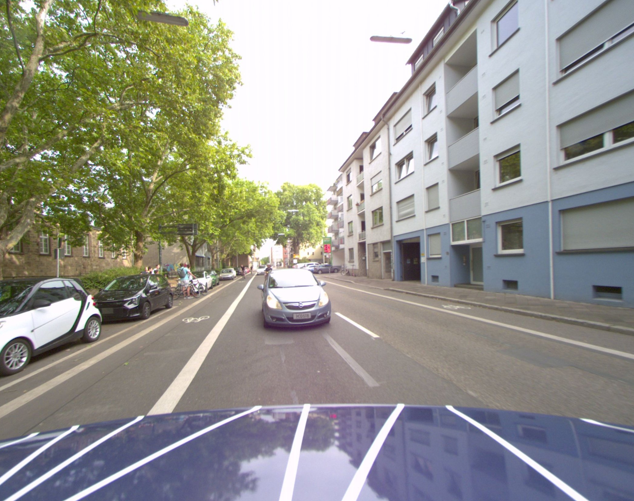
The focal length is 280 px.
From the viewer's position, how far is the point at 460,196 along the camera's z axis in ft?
48.9

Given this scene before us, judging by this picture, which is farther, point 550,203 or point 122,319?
point 550,203

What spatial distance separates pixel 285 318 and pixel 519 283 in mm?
9572

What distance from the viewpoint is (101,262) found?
39.5m

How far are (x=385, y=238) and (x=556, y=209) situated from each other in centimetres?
1280

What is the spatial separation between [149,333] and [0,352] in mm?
3343

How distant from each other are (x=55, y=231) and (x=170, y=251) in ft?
67.4

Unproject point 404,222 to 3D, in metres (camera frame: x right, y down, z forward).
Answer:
(5.95, -1.88, 19.30)

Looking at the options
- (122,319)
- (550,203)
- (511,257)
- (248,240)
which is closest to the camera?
(122,319)

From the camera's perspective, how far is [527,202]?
10.4m

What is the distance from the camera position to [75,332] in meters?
5.62

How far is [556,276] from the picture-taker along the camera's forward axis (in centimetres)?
940

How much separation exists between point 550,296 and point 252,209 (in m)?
31.2

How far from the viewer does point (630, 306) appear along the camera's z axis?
7549mm

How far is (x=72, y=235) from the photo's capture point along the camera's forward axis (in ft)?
95.4

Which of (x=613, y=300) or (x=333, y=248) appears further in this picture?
(x=333, y=248)

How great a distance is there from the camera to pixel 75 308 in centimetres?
574

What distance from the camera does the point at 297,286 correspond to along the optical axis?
8.26 metres

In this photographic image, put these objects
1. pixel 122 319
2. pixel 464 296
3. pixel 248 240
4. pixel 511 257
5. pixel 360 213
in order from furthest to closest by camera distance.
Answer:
pixel 248 240, pixel 360 213, pixel 464 296, pixel 511 257, pixel 122 319

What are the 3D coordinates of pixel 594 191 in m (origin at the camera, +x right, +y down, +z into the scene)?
(8.05, -1.69, 8.44)

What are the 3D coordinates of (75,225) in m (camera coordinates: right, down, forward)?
(-25.38, -2.60, 28.49)

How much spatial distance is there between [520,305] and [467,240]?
466 centimetres

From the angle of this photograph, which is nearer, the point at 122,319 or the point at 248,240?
the point at 122,319
